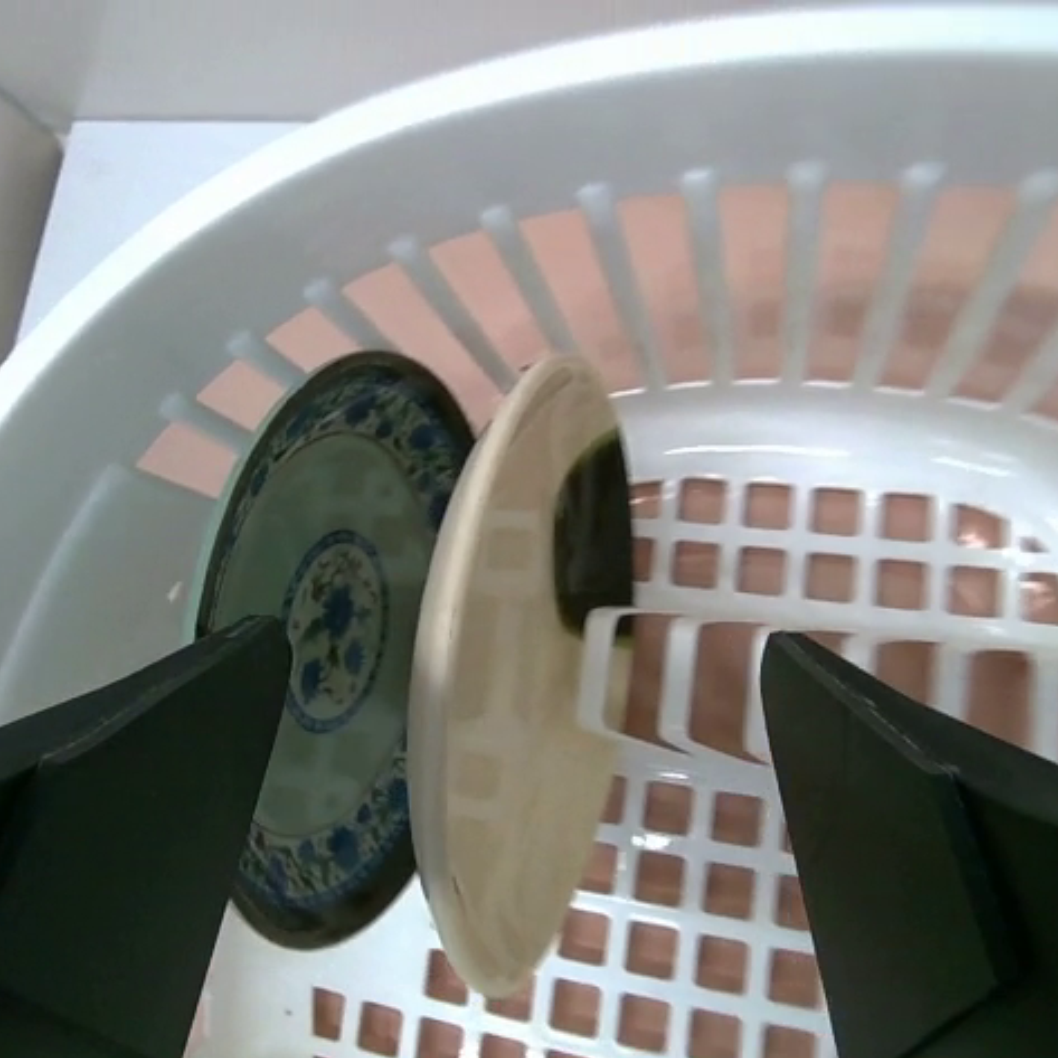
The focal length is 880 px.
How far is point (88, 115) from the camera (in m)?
0.403
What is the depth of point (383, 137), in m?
0.167
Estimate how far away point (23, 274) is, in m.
0.425
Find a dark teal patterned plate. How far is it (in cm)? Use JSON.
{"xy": [338, 497], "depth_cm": 22.5}
